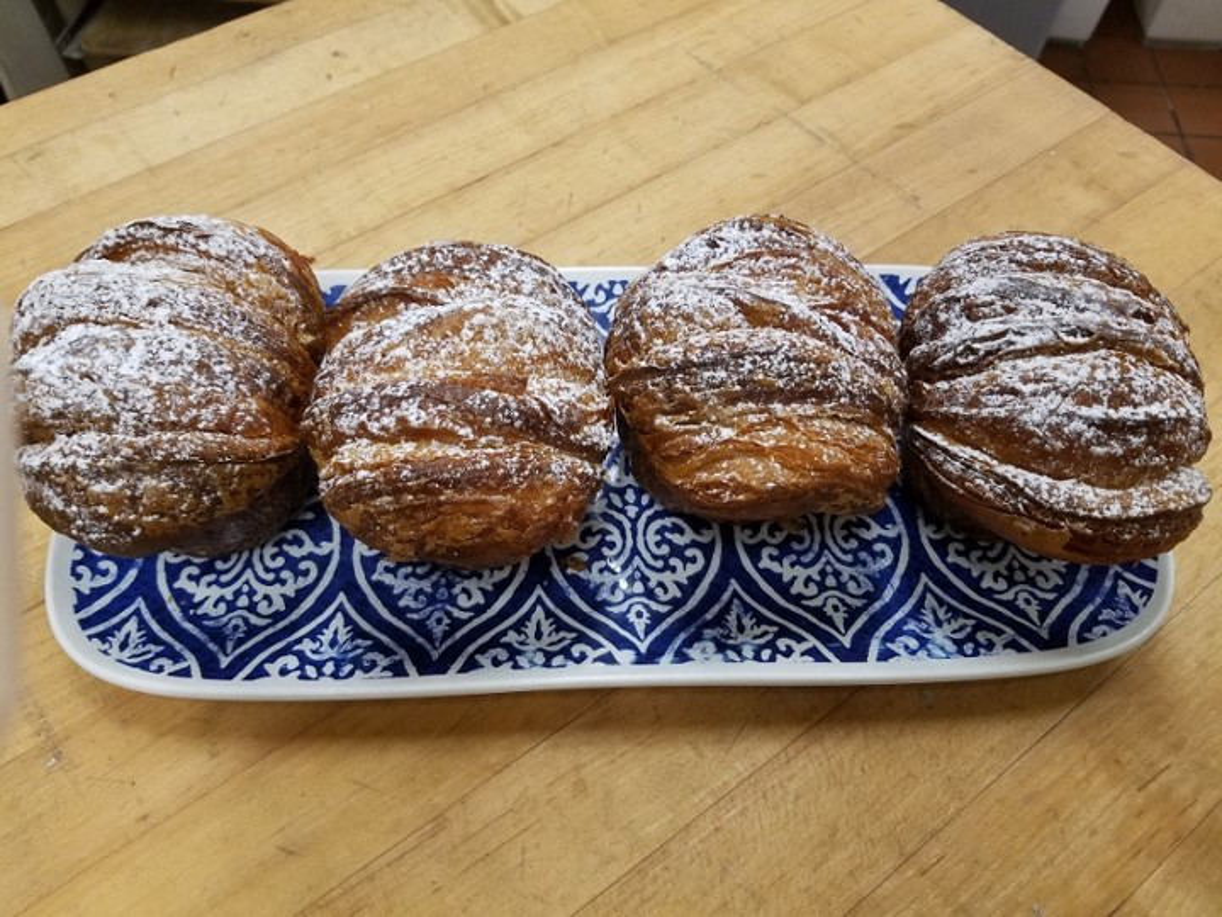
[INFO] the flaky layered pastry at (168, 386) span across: 11 centimetres.
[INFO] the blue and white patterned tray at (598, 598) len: 36 centimetres.
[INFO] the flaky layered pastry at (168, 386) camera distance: 41 centimetres.
